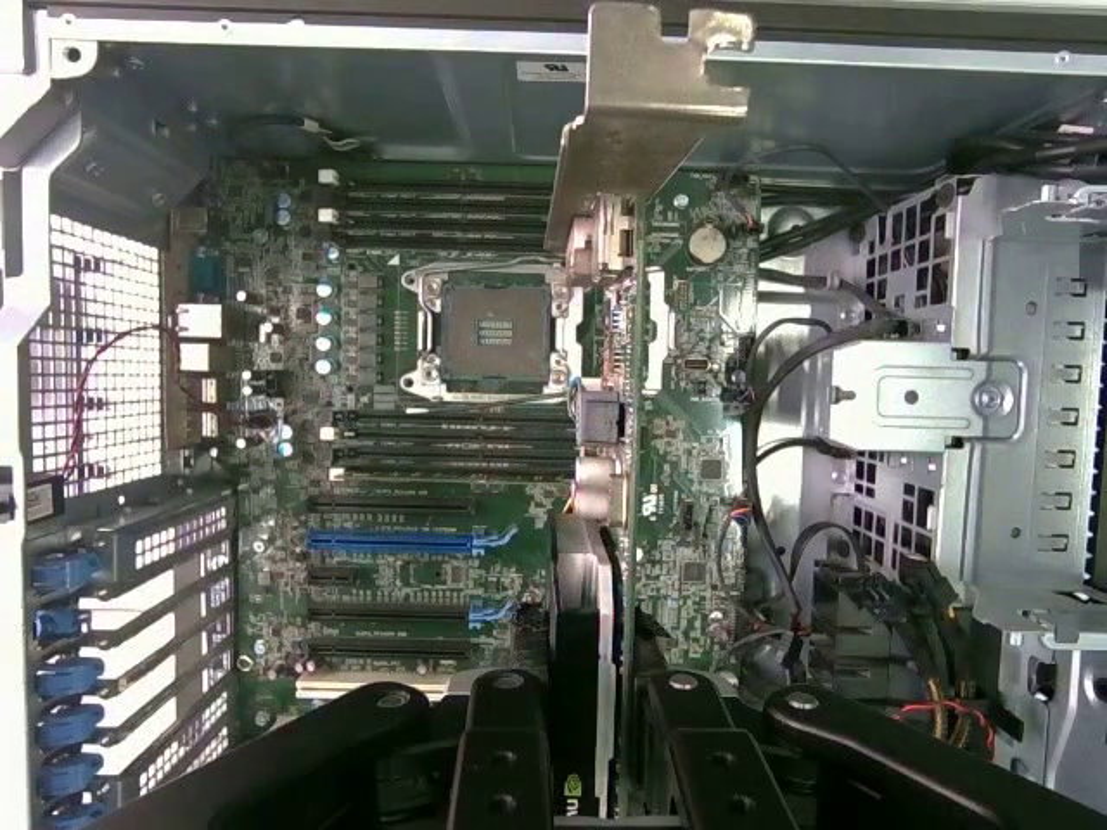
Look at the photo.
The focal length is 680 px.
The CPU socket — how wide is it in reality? Around 0.084 m across.
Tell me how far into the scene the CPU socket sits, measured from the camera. Looks like 0.371 m.
